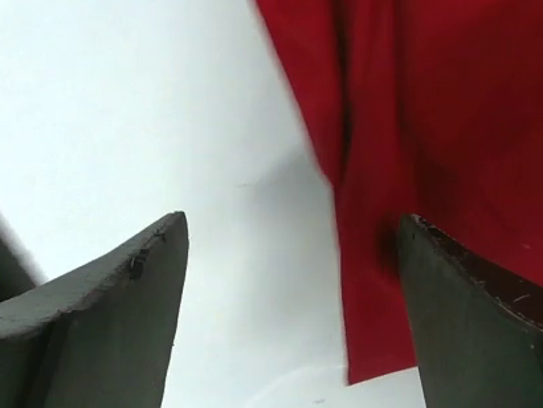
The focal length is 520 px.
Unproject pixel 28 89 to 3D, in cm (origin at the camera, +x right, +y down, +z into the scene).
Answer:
(-10.4, -4.9, 22.2)

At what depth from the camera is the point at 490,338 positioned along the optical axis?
80mm

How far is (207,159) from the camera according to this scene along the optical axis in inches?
7.95

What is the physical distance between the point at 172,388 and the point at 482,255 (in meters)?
0.138

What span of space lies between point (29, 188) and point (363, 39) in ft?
0.517

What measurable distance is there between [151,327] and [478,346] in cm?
6.9

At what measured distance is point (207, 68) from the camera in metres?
0.195

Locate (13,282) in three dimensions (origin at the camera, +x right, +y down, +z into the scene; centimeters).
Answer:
(-11.8, 3.6, 24.4)

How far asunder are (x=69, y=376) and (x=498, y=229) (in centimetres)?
14.4

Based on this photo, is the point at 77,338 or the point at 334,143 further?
the point at 334,143

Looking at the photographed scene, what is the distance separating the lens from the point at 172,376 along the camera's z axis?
22.5 centimetres

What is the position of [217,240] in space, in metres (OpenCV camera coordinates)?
(-0.021, 0.014, 0.207)

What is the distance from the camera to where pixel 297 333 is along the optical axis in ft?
0.667

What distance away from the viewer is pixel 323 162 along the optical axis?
17.9cm

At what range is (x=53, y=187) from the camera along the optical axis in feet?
0.744

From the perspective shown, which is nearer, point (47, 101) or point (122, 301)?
point (122, 301)

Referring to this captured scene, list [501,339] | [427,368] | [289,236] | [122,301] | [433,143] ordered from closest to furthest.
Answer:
[501,339] < [122,301] < [427,368] < [433,143] < [289,236]

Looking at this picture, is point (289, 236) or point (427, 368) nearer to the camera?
point (427, 368)

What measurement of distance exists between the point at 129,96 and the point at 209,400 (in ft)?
0.424

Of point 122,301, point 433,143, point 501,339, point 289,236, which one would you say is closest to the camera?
point 501,339

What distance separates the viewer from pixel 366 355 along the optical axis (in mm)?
178

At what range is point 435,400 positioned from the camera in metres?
0.114

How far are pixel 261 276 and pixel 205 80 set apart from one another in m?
0.078
